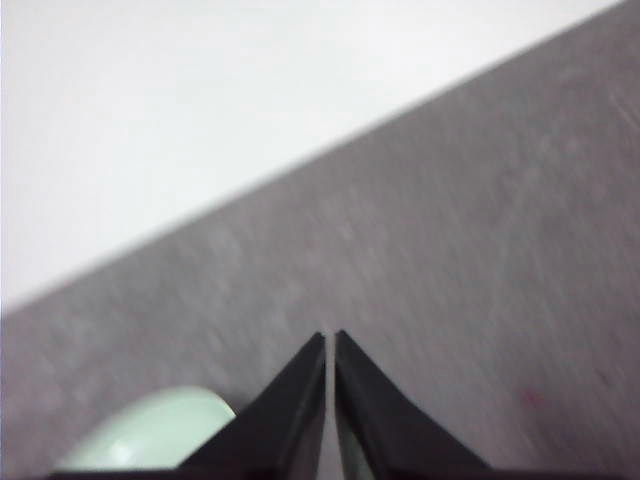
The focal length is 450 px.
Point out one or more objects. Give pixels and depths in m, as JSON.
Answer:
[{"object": "plate", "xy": [150, 436], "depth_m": 0.354}]

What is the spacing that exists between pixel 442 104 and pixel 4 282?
0.832 meters

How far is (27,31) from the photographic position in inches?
24.23

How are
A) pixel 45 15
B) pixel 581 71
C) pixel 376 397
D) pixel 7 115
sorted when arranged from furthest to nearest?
pixel 7 115, pixel 45 15, pixel 581 71, pixel 376 397

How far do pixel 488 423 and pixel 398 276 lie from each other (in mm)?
154

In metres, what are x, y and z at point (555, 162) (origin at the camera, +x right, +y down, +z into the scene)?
(0.202, -0.067, 0.402)

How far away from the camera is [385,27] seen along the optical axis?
2.047 feet

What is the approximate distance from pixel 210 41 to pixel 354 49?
0.664 ft

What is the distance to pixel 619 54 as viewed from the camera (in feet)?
1.676

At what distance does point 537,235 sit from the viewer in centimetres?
33.8

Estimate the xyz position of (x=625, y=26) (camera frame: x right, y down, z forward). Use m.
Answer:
(0.373, -0.266, 0.563)

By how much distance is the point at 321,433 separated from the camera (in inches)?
4.37

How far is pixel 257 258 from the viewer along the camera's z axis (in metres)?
0.530

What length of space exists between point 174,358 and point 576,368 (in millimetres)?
348

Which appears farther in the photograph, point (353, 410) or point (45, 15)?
point (45, 15)

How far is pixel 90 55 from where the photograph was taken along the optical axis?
64.0 centimetres

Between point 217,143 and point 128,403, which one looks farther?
point 217,143

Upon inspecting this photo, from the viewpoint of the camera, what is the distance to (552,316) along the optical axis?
0.905 ft
